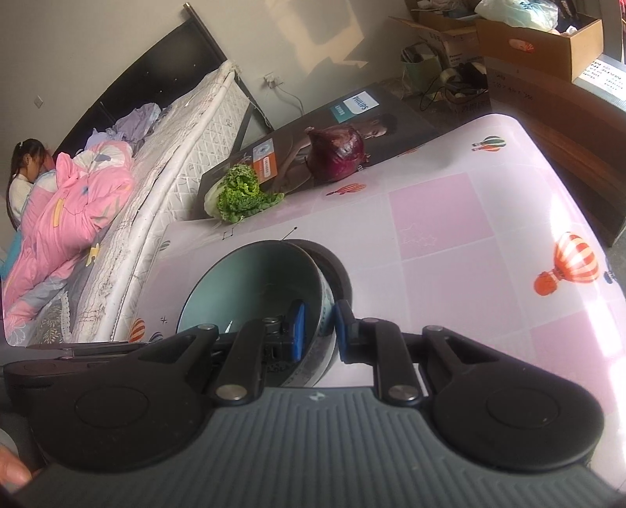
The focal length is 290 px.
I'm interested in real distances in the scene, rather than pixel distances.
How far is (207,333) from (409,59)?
61.75 inches

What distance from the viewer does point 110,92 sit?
136.3 centimetres

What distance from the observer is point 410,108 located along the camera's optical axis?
0.539m

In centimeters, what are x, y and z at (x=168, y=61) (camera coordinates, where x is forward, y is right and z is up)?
(130.9, -86.4, 103.5)

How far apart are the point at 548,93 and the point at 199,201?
946 millimetres

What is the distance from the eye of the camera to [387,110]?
0.564 meters

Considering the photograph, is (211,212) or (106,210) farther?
(106,210)

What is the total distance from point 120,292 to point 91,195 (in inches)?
15.40

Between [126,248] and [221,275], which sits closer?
[221,275]

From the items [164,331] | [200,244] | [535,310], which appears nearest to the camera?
[535,310]

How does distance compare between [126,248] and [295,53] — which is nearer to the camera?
[126,248]

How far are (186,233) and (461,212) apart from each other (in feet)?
1.638

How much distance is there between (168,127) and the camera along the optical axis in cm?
108.2

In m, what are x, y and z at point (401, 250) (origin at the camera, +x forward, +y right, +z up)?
(0.293, 0.087, -0.012)

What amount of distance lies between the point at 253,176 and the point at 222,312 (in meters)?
0.399

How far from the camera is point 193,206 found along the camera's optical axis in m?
0.865

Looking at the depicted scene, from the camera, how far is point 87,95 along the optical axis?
136.7cm

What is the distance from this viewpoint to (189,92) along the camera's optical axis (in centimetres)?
134.0

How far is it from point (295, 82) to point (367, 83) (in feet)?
1.393

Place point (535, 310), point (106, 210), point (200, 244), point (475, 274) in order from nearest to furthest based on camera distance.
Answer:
point (535, 310), point (475, 274), point (200, 244), point (106, 210)

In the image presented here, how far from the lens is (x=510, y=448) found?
0.033m

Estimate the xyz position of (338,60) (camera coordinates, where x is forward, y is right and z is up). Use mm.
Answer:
(1445, 122, 1019)

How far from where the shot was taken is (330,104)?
69.5 cm
